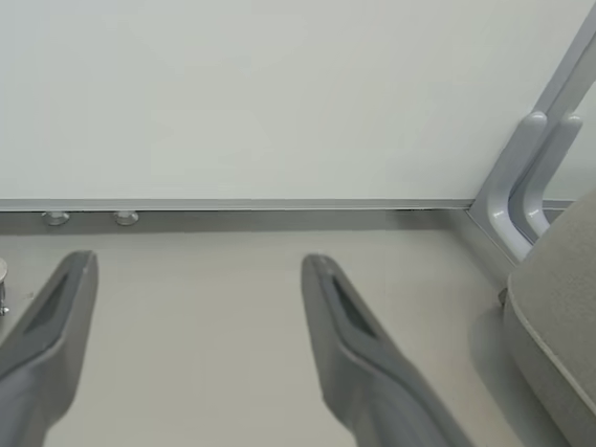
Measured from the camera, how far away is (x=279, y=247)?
2.592ft

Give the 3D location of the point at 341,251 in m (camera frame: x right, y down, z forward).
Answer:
(0.066, 0.043, 0.819)

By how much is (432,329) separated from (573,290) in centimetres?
20.9

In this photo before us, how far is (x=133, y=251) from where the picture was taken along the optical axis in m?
0.697

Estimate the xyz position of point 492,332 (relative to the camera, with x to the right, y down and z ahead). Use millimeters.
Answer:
(265, 152, 771)

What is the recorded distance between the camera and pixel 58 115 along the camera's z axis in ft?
1.792

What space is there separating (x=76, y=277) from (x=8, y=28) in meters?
0.498

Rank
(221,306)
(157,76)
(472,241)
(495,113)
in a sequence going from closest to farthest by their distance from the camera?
1. (157,76)
2. (221,306)
3. (495,113)
4. (472,241)

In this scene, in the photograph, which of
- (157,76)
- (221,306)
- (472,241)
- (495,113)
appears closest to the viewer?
(157,76)

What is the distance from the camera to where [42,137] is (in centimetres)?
55.7

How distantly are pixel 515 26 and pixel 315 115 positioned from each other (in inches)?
10.30

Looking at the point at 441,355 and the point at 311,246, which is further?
the point at 311,246

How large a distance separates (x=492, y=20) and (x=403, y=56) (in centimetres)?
11.2

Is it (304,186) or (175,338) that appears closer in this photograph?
(175,338)

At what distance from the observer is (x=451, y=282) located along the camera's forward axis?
0.832 m

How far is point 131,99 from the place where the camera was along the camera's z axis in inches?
22.36

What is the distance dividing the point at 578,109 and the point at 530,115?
0.085m

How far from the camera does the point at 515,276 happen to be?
661 millimetres

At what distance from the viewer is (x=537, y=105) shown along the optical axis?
0.797 metres

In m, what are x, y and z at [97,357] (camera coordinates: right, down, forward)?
(-0.226, 0.155, 0.551)

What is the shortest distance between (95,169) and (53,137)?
67 mm

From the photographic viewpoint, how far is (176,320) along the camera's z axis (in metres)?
0.627

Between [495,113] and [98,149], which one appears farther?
[495,113]
